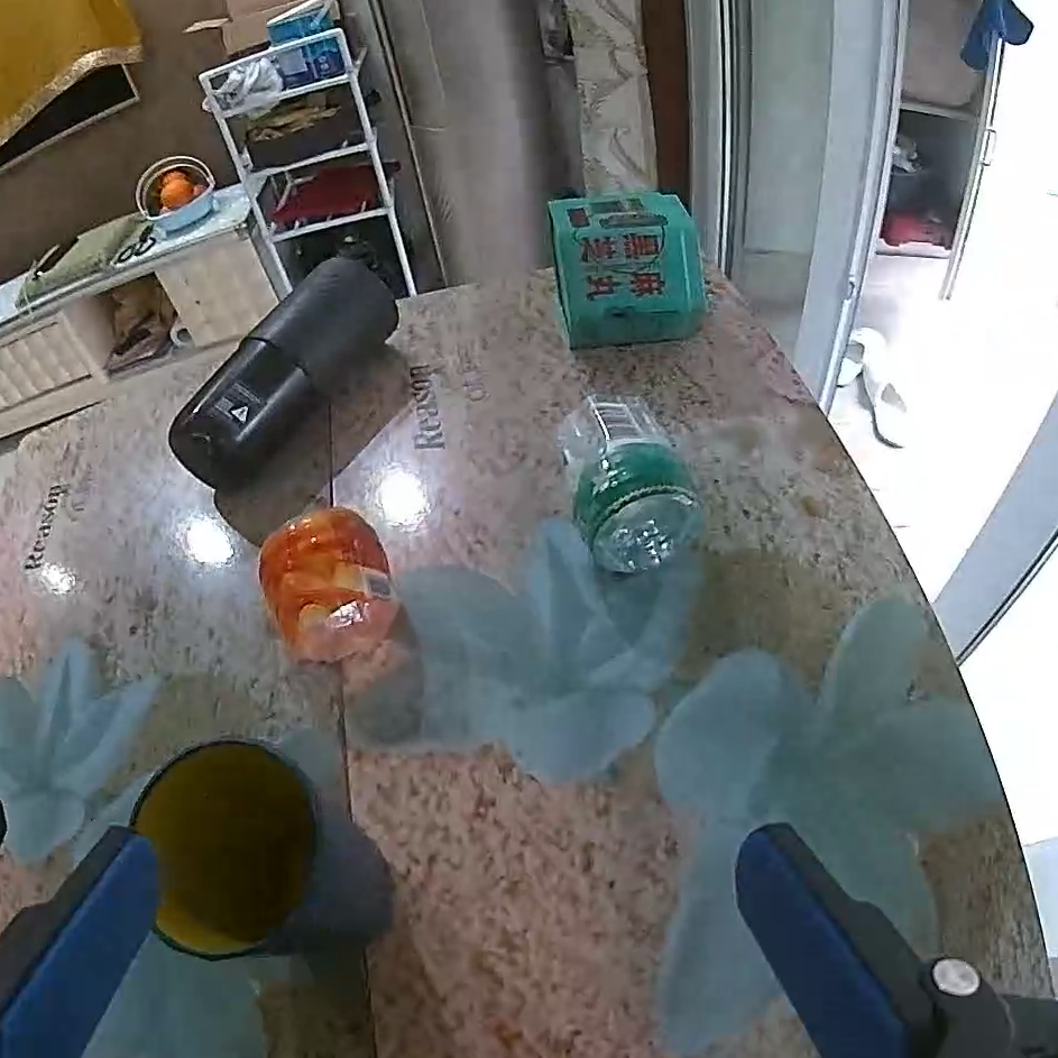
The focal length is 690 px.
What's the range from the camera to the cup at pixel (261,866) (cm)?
Around 26.5 centimetres.
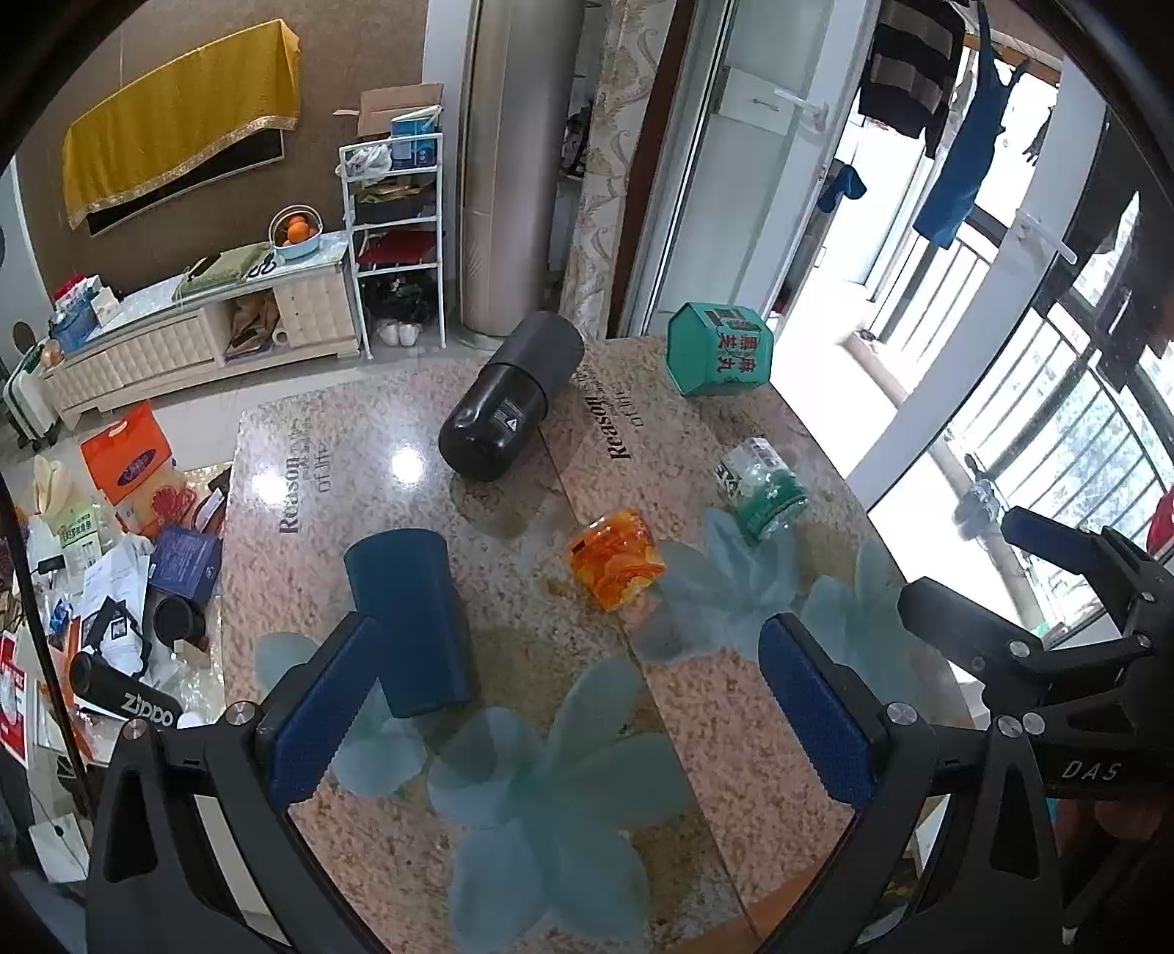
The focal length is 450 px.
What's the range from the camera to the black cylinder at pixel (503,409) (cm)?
Around 35.7 centimetres.
